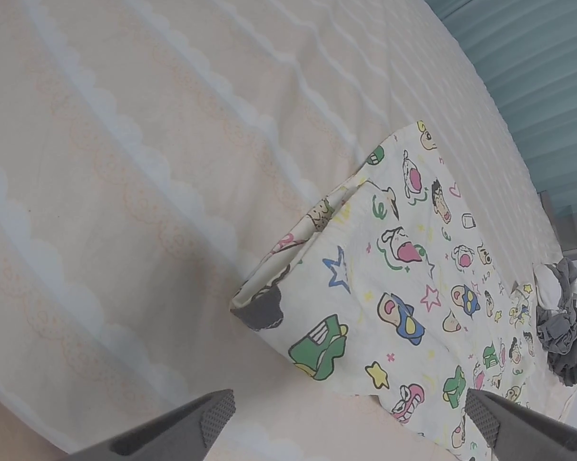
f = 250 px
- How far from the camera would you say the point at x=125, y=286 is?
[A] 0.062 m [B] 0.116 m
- B
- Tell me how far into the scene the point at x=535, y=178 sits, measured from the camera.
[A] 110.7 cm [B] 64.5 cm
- A
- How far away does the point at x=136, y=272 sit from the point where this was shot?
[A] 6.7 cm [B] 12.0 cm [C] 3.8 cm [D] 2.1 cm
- B
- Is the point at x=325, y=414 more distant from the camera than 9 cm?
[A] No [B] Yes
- B
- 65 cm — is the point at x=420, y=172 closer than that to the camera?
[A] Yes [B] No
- A
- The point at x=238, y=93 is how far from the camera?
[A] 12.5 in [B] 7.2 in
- B
